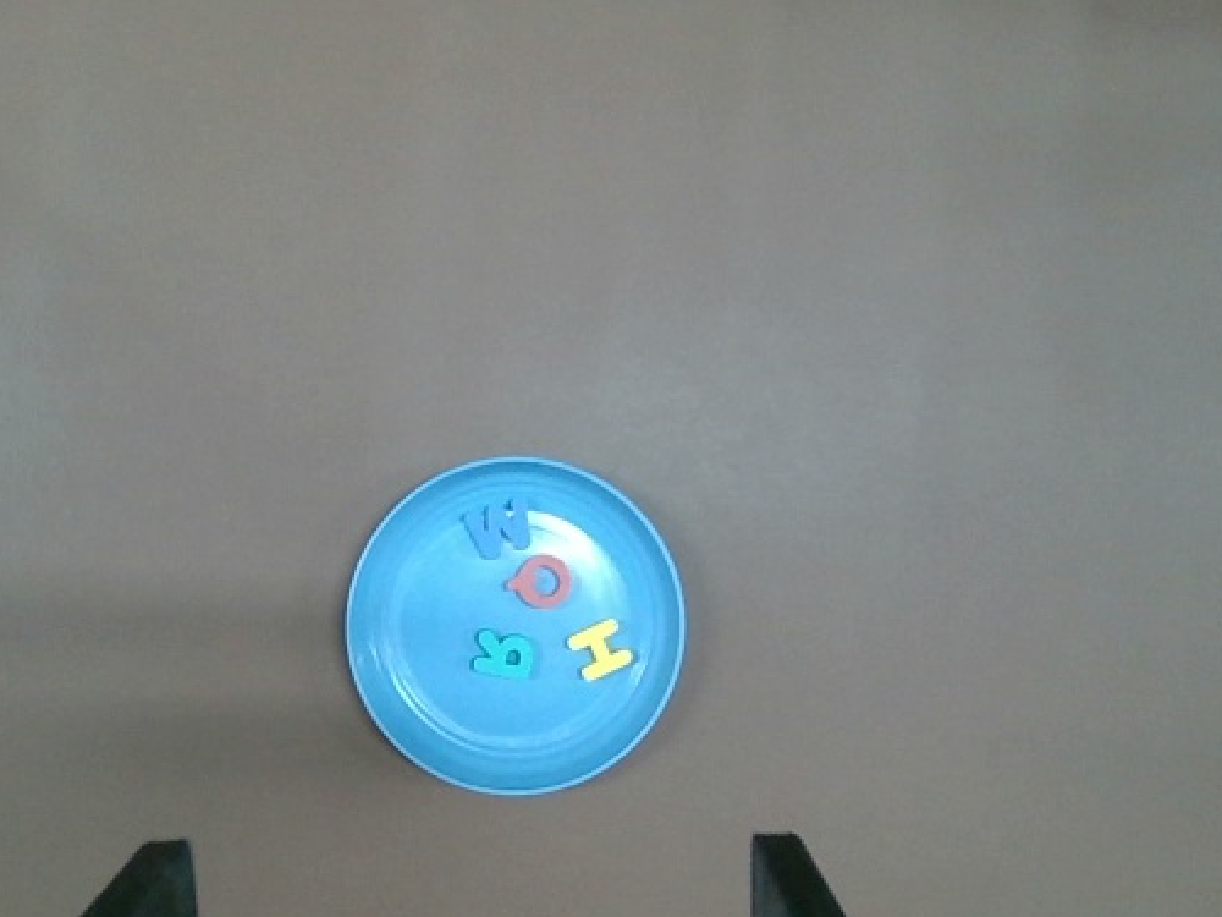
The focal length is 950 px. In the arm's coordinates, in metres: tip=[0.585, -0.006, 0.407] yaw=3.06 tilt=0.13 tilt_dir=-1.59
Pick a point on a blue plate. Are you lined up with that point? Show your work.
Blue plate: pixel (514, 597)
Spot straight below the gripper: (520, 612)
Gap right in the picture ≈ -0.004 m
Gap up in the picture ≈ 0.009 m
Picture right, in the arm's axes = (cos(yaw), sin(yaw)) = (cos(3.06), sin(3.06)) = (-0.997, 0.082)
Picture up, in the arm's axes = (-sin(yaw), cos(yaw)) = (-0.082, -0.997)
Move = gap right × picture right + gap up × picture up = -0.004 × (-0.997, 0.082) + 0.009 × (-0.082, -0.997) = (0.003, -0.009) m
Goal = tip + move = (0.585, -0.006) + (0.003, -0.009) = (0.588, -0.015) m
Length of the move = √(0.003² + (-0.009)²) = 0.009 m
Lined up (within 0.02 m)? 0.009 < 0.02, so yes
